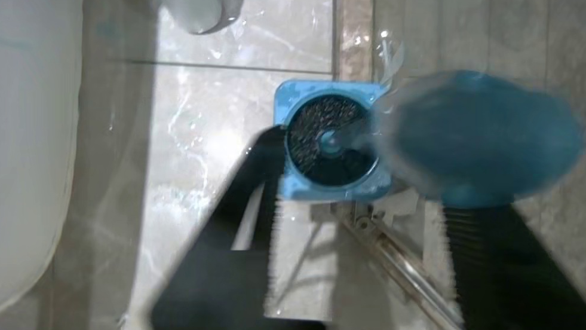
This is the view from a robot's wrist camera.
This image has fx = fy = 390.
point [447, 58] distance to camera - 18.7in
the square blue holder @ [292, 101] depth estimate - 12.6in
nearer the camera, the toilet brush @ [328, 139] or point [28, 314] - The toilet brush @ [328, 139]
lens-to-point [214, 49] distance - 19.1in
